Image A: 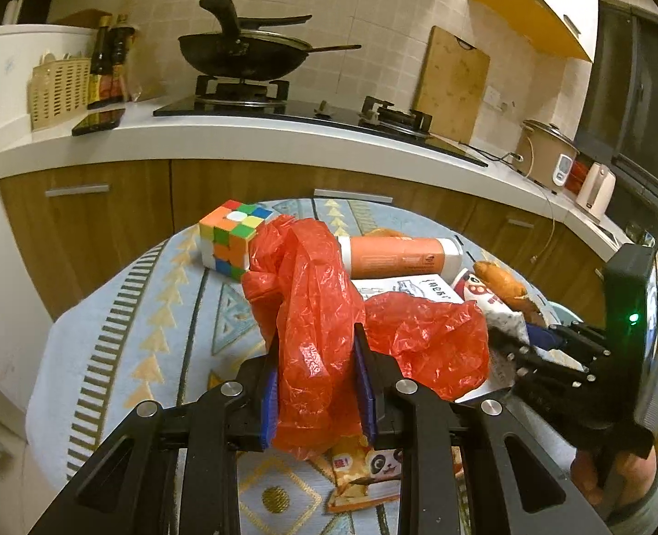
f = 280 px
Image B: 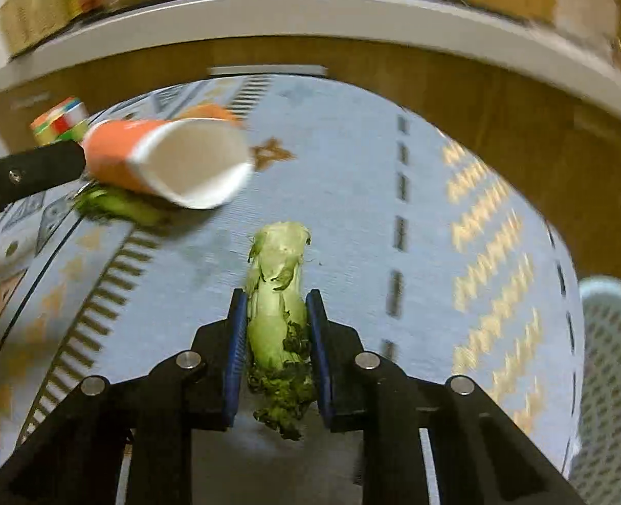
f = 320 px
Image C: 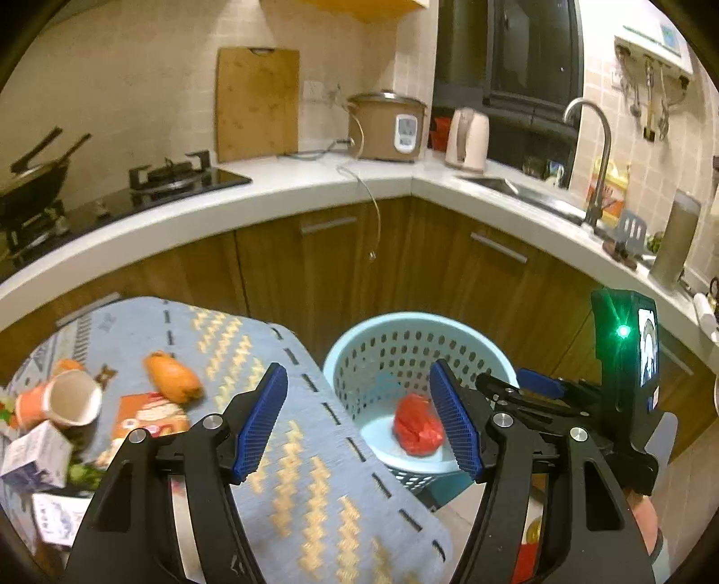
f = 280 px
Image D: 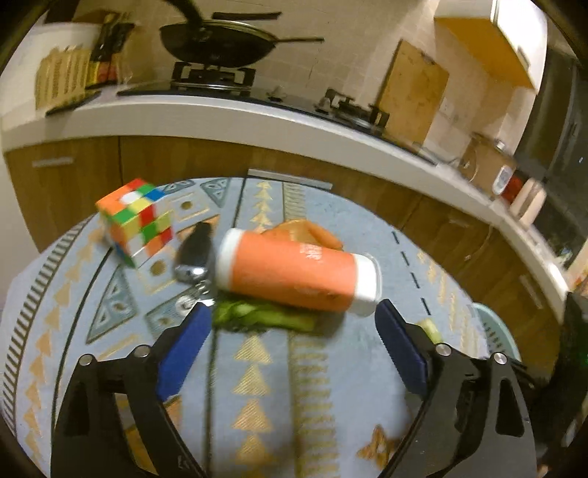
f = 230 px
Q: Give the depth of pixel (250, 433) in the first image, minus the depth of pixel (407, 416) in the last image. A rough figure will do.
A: -7 cm.
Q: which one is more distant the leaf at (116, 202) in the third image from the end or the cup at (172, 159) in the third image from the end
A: The leaf.
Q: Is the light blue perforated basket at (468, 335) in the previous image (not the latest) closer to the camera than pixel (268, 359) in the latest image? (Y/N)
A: N.
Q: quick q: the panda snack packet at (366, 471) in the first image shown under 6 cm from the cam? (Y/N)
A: N.
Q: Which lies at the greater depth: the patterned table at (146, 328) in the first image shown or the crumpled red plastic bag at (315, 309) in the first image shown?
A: The patterned table.
